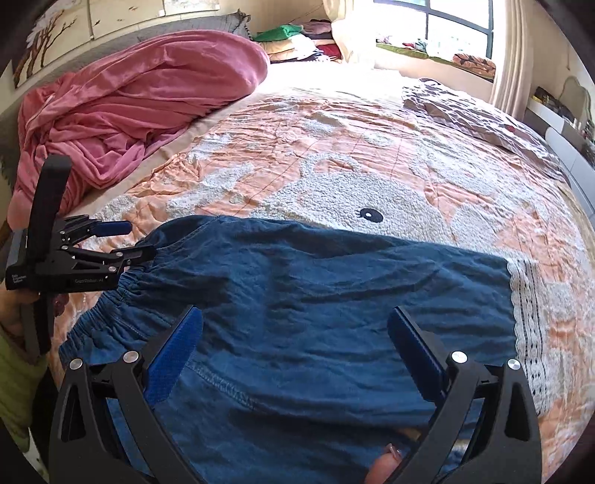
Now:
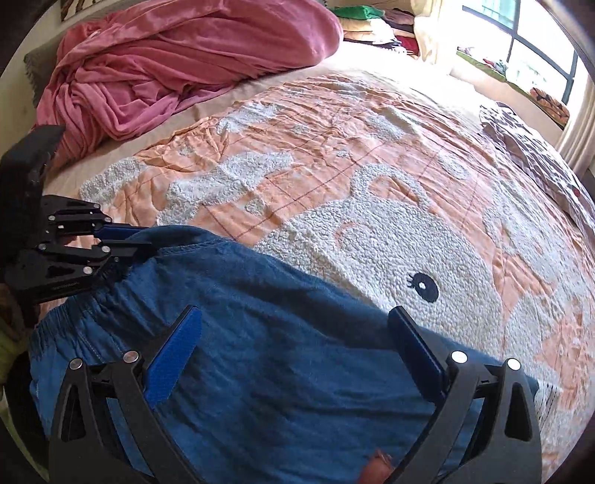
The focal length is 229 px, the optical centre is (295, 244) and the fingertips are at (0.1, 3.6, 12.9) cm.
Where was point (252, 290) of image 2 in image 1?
[252, 237]
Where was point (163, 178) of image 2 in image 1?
[158, 200]
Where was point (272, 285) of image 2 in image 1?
[264, 230]
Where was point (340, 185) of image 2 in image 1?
[292, 173]
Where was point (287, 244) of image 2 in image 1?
[265, 213]
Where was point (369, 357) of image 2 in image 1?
[344, 260]
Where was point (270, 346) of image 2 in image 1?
[272, 268]
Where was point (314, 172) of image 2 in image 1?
[272, 170]
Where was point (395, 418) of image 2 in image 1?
[380, 295]
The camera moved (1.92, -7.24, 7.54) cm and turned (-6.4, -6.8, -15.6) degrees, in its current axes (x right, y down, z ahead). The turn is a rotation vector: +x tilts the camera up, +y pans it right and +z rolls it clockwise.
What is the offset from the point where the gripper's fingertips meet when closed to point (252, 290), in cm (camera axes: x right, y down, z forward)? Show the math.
In image 1: (252, 237)
Lens distortion: small
Without the rotation = (252, 237) rotated by (6.4, 6.8, 15.6) degrees = (286, 204)
Disparity in y = 204 - 290 = -86 px
Pixels from centre = 204 - 244 = -40 px
Depth = (focal length · move down - pixels from centre · move ahead) / disparity = (229 · (-7.24) - (-40) · 7.54) / (-86) = (-1657.96 - (-301.6)) / (-86) = -1356.36 / (-86) = 15.8 cm
Right of the camera = (x - centre x) · depth / focal length = (252 - 295) · 15.8 / 229 = -3.0 cm
Down from the camera = (y - centre y) · depth / focal length = (290 - 244) · 15.8 / 229 = 3.2 cm
Offset = (right, down, depth) - fingertips = (-3.0, 3.2, 15.8) - (0.1, 3.6, 12.9) = (-3.1, -0.4, 2.9) cm
Would closing now pinch that exact spot? no
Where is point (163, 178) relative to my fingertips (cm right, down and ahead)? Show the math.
In image 1: (158, 200)
Lens distortion: large, but it mostly cancels out here
Without the rotation = (158, 200) rotated by (6.4, 6.8, 15.6) degrees = (208, 145)
Disparity in x = 208 - 163 = 45 px
Pixels from centre = 208 - 295 = -87 px
Depth = (focal length · move right - pixels from centre · move ahead) / disparity = (229 · 1.92 - (-87) · 7.54) / 45 = (439.68 - (-655.98)) / 45 = 1095.66 / 45 = 24.3 cm
Right of the camera ≈ -16.5 cm
Down from the camera ≈ -8.4 cm
Offset = (right, down, depth) - fingertips = (-16.5, -8.4, 24.3) - (0.1, 3.6, 12.9) = (-16.6, -12.0, 11.4) cm
Would closing now pinch that exact spot? no
